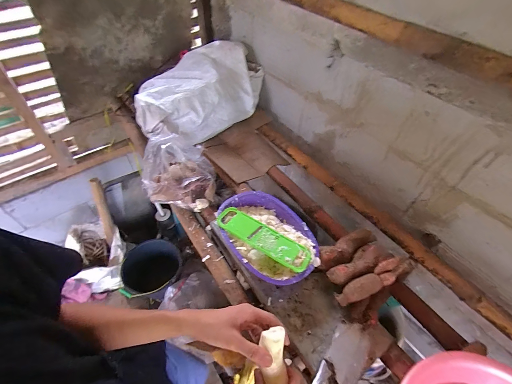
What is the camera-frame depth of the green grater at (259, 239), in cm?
68.3
